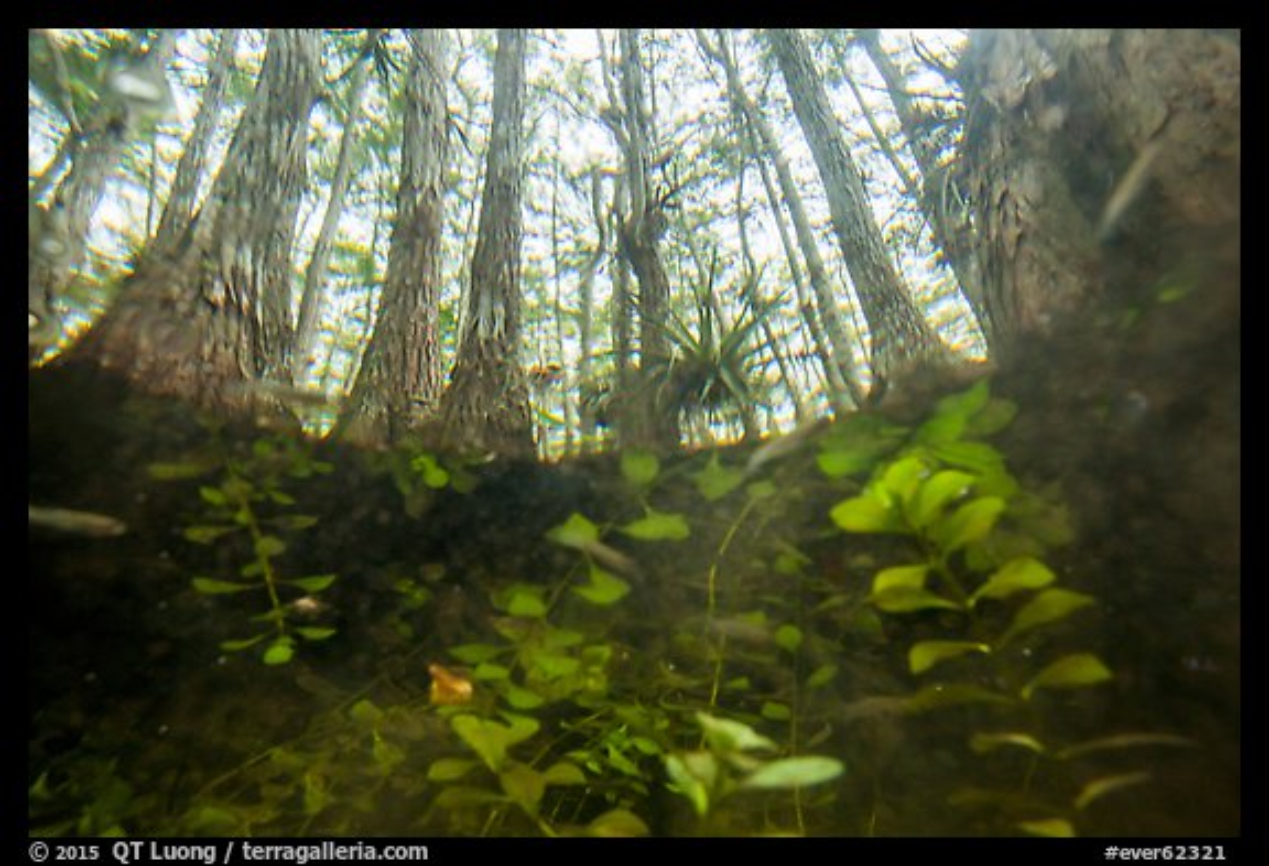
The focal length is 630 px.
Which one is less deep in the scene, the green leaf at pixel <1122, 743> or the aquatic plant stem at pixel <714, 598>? green leaf
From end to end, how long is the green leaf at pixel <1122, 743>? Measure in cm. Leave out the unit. 3.8
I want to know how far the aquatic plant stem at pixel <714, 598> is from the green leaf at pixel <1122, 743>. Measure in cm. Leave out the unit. 13.1
